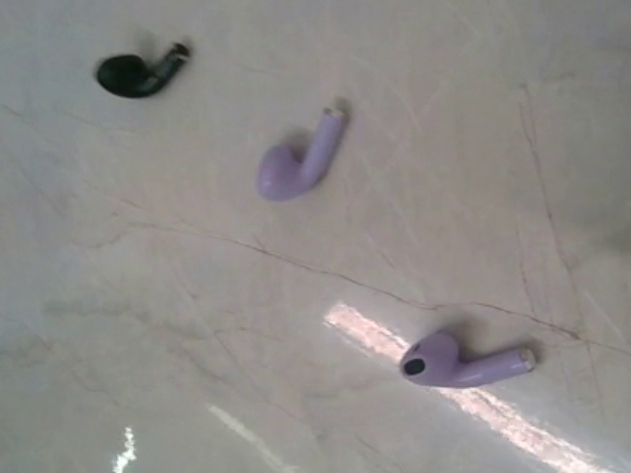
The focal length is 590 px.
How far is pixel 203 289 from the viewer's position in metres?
0.21

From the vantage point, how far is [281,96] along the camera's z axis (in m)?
0.17

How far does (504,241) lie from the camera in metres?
0.14

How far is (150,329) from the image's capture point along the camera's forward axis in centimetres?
22.9

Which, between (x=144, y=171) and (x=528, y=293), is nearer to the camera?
(x=528, y=293)

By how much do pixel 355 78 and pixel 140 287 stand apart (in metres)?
0.12

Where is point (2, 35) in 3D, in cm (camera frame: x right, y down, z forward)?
(-12.8, -8.2, 26.2)

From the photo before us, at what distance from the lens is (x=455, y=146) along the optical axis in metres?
0.14

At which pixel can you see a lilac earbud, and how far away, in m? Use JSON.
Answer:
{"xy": [464, 361], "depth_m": 0.149}

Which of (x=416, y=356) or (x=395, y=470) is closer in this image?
(x=416, y=356)

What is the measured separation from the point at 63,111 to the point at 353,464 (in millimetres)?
174

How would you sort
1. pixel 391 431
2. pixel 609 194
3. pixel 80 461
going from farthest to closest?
pixel 80 461 → pixel 391 431 → pixel 609 194

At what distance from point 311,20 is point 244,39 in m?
0.03

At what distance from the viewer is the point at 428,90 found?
0.15 meters

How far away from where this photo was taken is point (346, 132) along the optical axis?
6.42 inches

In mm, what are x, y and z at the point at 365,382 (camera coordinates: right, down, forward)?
(15, 43, 170)

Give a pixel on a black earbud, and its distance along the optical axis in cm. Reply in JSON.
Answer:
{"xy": [137, 71], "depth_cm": 20.3}

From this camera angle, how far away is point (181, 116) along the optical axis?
20.2 centimetres

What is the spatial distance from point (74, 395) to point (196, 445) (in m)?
0.08
